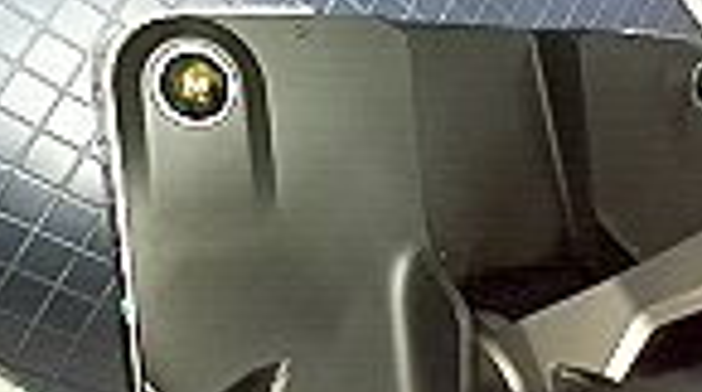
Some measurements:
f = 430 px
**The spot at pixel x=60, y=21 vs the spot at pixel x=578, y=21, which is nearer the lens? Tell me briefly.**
The spot at pixel x=60, y=21 sits closer.

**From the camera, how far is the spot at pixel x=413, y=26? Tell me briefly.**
It's 16.7 inches away.

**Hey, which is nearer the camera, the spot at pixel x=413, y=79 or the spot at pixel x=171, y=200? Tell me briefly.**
The spot at pixel x=171, y=200 is closer.

